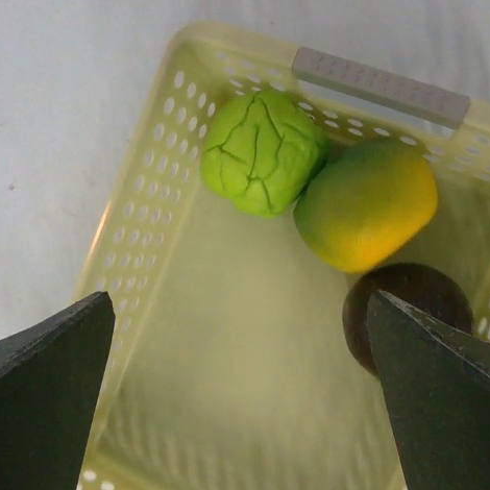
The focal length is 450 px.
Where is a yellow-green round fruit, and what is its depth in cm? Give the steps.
Pixel: (368, 201)
Opposite edges: (311, 250), (422, 157)
Size in pixels = sqrt((422 - 311)^2 + (250 - 157)^2) = 145 px
Actual size ≈ 7.1 cm
Depth = focal length * actual size / size in pixels = 450 * 7.1 / 145 = 22.0 cm
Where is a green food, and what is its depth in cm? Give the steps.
Pixel: (266, 145)
Opposite edges: (223, 196), (296, 106)
Size in pixels = sqrt((296 - 223)^2 + (196 - 106)^2) = 116 px
Actual size ≈ 6.0 cm
Depth = focal length * actual size / size in pixels = 450 * 6.0 / 116 = 23.3 cm
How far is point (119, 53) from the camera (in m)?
0.326
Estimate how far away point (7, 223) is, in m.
0.346
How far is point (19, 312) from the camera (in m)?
0.341
